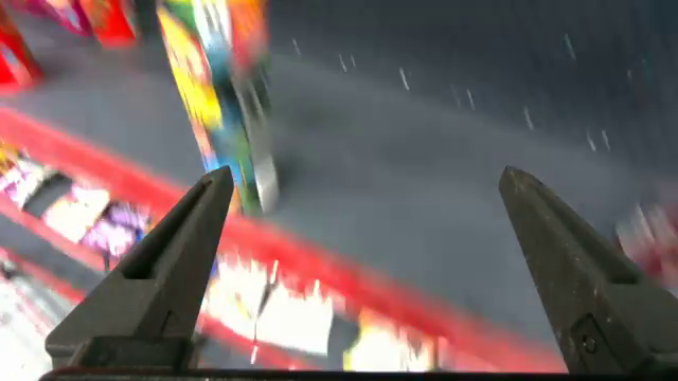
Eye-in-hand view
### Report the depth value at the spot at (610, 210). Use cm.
Around 38 centimeters.

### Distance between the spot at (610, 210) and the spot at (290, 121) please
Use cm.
The distance is about 37 centimeters.

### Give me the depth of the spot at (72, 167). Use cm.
Roughly 39 centimeters from the viewpoint.

